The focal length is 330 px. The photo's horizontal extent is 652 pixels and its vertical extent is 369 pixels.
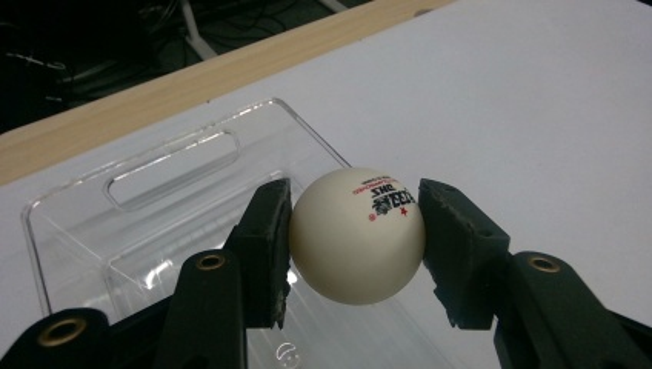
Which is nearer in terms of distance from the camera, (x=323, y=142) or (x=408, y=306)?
(x=408, y=306)

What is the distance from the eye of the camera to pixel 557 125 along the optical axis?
33.1cm

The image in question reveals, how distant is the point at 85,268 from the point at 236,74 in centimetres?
25.6

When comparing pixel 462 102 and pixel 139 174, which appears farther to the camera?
pixel 462 102

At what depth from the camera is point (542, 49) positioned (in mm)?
407

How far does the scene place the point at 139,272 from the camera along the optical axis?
23.5 cm

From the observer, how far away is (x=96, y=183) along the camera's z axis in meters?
0.190

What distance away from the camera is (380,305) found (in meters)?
0.226

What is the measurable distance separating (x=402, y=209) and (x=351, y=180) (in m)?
0.013

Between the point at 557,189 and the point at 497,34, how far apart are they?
242 mm

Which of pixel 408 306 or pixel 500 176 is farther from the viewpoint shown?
pixel 500 176

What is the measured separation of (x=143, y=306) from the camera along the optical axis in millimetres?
222

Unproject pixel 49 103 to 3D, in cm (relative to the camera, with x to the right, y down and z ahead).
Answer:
(-97.1, -28.5, 116.4)

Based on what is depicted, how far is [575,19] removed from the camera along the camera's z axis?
449 mm

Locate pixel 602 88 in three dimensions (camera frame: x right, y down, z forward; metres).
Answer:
(0.305, -0.107, 0.366)

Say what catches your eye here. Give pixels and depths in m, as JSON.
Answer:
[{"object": "white ping-pong ball", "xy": [357, 234], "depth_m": 0.071}, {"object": "open bin", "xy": [156, 223], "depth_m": 0.257}]

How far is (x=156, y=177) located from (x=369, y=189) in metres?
0.258

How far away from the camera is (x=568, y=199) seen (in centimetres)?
28.0
